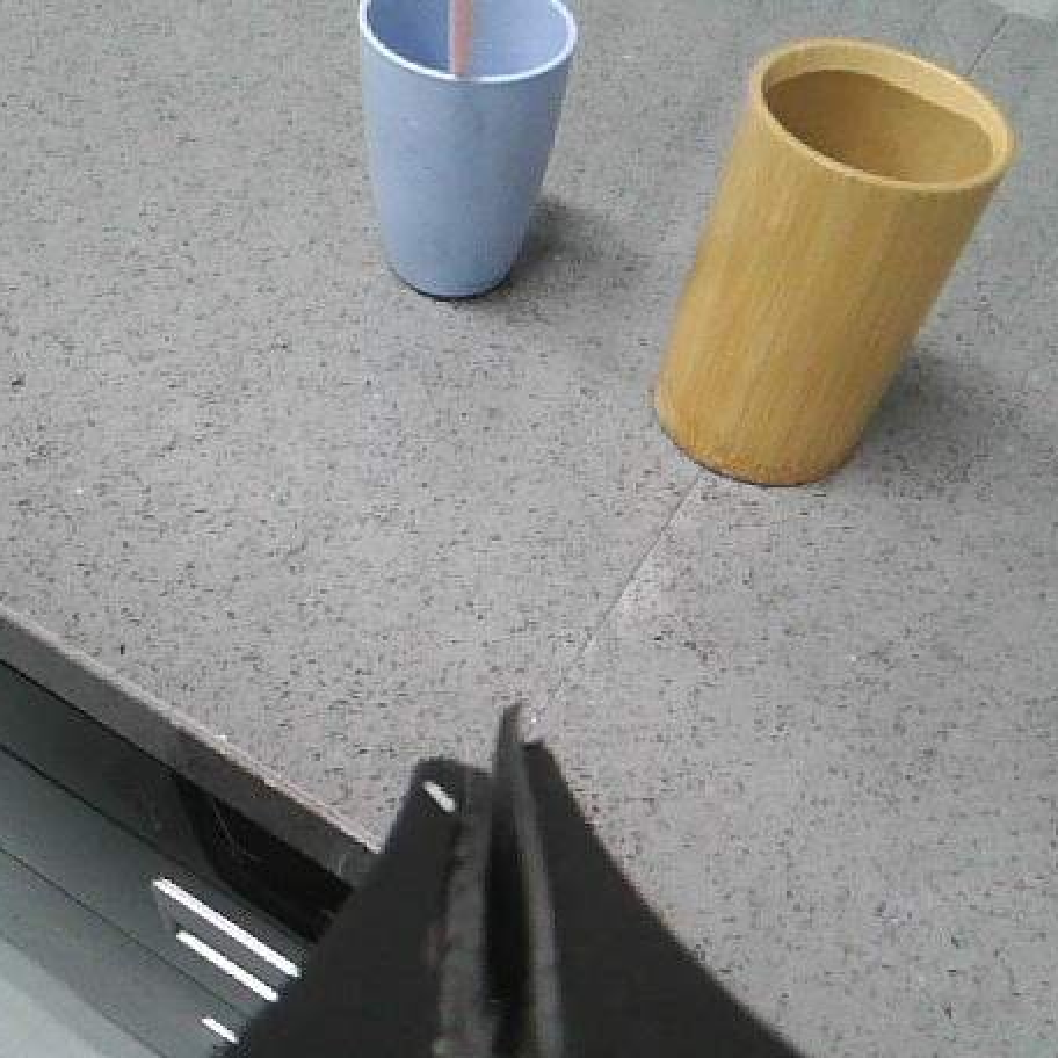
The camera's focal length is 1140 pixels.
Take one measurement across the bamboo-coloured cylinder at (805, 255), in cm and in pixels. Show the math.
Actual size ≈ 7.7 cm
Edge pixels: (714, 205), (923, 320)
Size in the image = √((923 - 714)² + (320 - 205)²) = 239 px
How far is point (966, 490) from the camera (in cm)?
43.4
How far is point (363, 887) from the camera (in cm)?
8.8
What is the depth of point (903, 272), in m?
0.35
